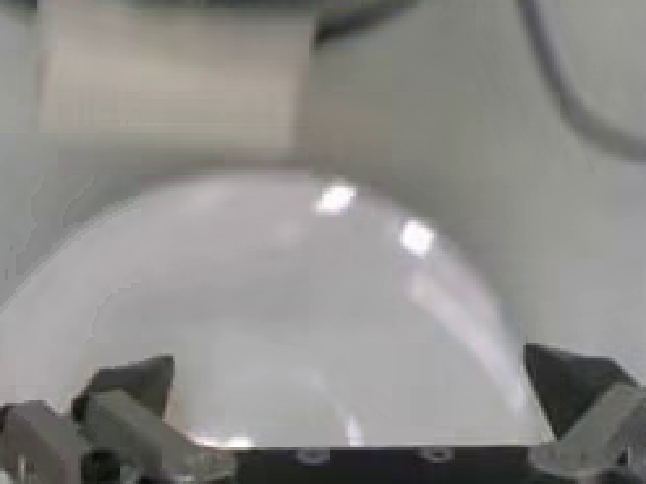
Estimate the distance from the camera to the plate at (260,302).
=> 470 mm
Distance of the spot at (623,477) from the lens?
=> 157 mm
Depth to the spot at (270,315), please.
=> 472 mm
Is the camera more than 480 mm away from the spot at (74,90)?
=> no
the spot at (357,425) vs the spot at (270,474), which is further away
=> the spot at (357,425)
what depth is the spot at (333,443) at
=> 486 mm
